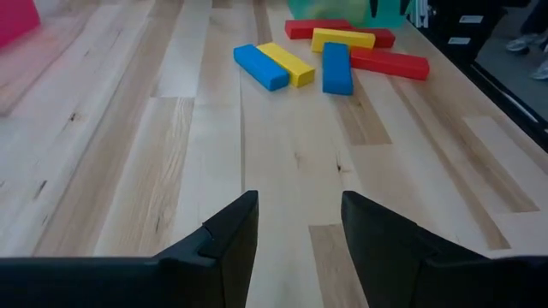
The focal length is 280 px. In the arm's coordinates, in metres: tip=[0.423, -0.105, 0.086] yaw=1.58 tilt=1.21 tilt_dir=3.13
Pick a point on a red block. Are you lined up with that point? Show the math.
Red block: at (398, 64)
Where the gripper would land if lowered straight down: (288, 286)
Offset right in the picture ≈ 0.131 m
Offset up in the picture ≈ 0.238 m
Picture right, in the arm's axes = (cos(yaw), sin(yaw)) = (cos(1.58), sin(1.58)) = (-0.009, 1.000)
Picture up, in the arm's axes = (-sin(yaw), cos(yaw)) = (-1.000, -0.009)
Move = offset right * picture right + offset up * picture up = 0.131 * (-0.009, 1.000) + 0.238 * (-1.000, -0.009) = (-0.239, 0.129) m
New position = tip + move = (0.423, -0.105) + (-0.239, 0.129) = (0.184, 0.024) m
Distance to move = sqrt((-0.239)^2 + 0.129^2) = 0.272 m
Lined up (within 0.02 m)? 0.272 >= 0.02, so no
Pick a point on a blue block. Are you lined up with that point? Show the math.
Blue block: at (259, 65)
Where the gripper would land if lowered straight down: (288, 286)
Offset right in the picture ≈ -0.026 m
Offset up in the picture ≈ 0.213 m
Picture right, in the arm's axes = (cos(yaw), sin(yaw)) = (cos(1.58), sin(1.58)) = (-0.009, 1.000)
Picture up, in the arm's axes = (-sin(yaw), cos(yaw)) = (-1.000, -0.009)
Move = offset right * picture right + offset up * picture up = -0.026 * (-0.009, 1.000) + 0.213 * (-1.000, -0.009) = (-0.213, -0.028) m
New position = tip + move = (0.423, -0.105) + (-0.213, -0.028) = (0.210, -0.133) m
Distance to move = sqrt((-0.213)^2 + (-0.028)^2) = 0.215 m
Lined up (within 0.02 m)? 0.215 >= 0.02, so no
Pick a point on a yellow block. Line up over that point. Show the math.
Yellow block: at (301, 71)
Where the gripper would land if lowered straight down: (288, 286)
Offset right in the picture ≈ 0.018 m
Offset up in the picture ≈ 0.206 m
Picture right, in the arm's axes = (cos(yaw), sin(yaw)) = (cos(1.58), sin(1.58)) = (-0.009, 1.000)
Picture up, in the arm's axes = (-sin(yaw), cos(yaw)) = (-1.000, -0.009)
Move = offset right * picture right + offset up * picture up = 0.018 * (-0.009, 1.000) + 0.206 * (-1.000, -0.009) = (-0.206, 0.016) m
New position = tip + move = (0.423, -0.105) + (-0.206, 0.016) = (0.217, -0.089) m
Distance to move = sqrt((-0.206)^2 + 0.016^2) = 0.207 m
Lined up before the move (within 0.02 m)? 0.207 >= 0.02, so no
